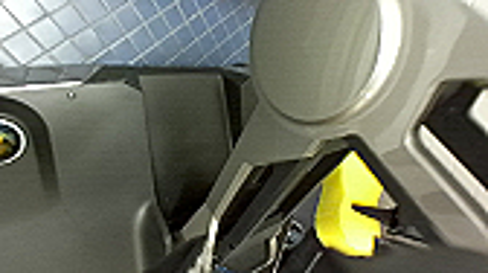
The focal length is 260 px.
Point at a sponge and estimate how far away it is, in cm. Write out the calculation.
Position in the image: (344, 219)
Edges: (321, 201), (376, 204)
Size in pixels = √((376 − 321)² + (204 − 201)²) = 55 px
True size ≈ 10.8 cm
Distance from the camera = focal length × true size ÷ size in pixels = 260 × 10.8 ÷ 55 = 51.1 cm
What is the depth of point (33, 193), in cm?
31.6
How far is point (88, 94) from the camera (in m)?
0.337
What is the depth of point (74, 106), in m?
0.328
